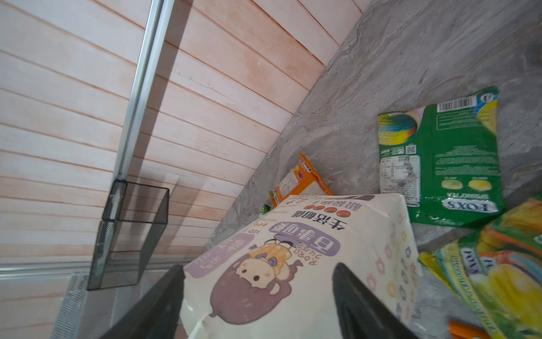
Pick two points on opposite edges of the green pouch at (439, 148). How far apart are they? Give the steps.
Physical size ≈ 15.9 cm
Edge pixels: (437, 104), (443, 225)
Apparent size = √((443 - 437)² + (225 - 104)²) = 121 px
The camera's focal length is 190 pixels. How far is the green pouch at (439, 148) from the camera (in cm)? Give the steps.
Distance = focal length × physical size / apparent size = 190 × 15.9 / 121 = 25.0 cm
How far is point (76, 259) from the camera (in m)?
0.695
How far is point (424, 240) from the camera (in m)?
0.273
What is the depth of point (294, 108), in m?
0.541
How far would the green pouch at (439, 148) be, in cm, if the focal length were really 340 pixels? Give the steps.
Distance = focal length × physical size / apparent size = 340 × 15.9 / 121 = 44.7 cm
